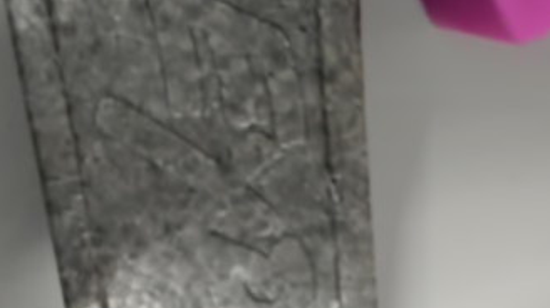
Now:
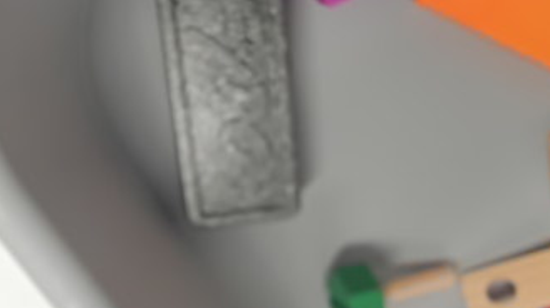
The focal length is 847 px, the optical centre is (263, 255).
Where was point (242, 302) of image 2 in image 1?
out of view
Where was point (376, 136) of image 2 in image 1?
out of view
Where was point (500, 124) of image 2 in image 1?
out of view
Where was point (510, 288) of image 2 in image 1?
out of view
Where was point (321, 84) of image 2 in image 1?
[433, 216]
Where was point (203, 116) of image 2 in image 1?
out of view
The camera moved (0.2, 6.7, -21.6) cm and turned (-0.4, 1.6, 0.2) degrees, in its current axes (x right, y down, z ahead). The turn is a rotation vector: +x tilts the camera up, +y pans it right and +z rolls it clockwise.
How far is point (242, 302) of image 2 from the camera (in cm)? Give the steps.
Match in image 1: out of view, so can't triangulate
Depth: about 39.9 cm
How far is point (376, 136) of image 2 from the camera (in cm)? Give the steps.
Match in image 1: out of view, so can't triangulate
Depth: about 38.6 cm
